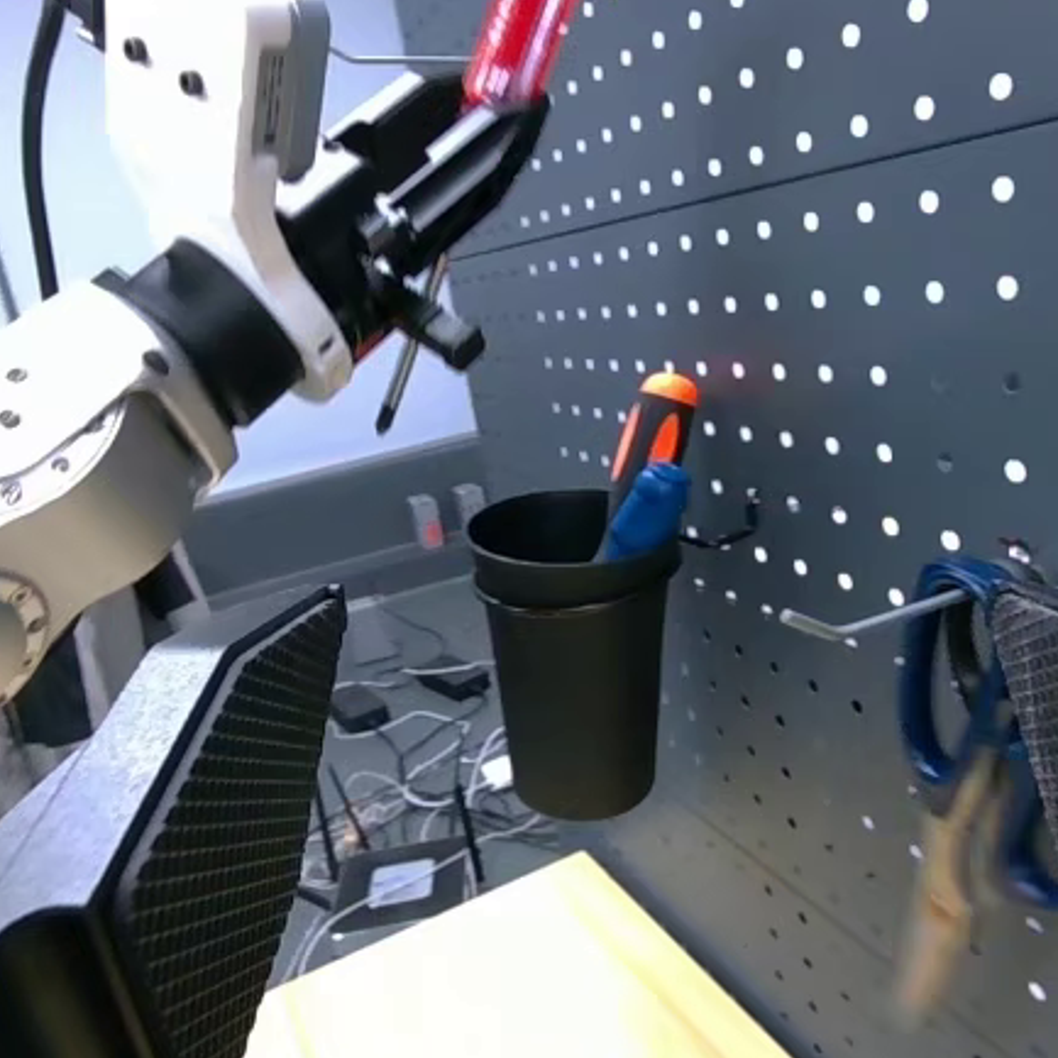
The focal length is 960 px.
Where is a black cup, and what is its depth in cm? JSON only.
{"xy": [575, 624], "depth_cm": 35.2}
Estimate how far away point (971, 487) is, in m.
0.269
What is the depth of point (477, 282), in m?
0.568
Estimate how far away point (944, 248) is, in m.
0.256
